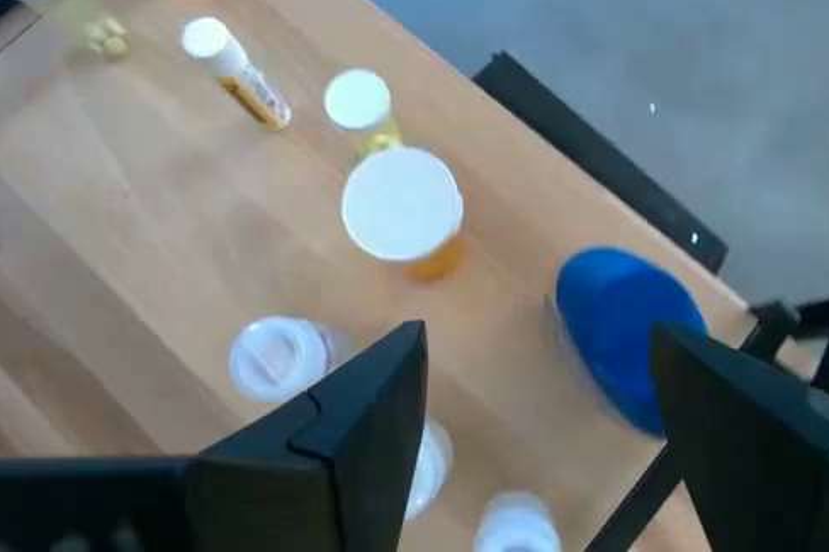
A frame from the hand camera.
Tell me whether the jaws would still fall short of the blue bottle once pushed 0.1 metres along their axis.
Nope.
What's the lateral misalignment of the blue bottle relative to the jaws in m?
Approximately 0.030 metres right.
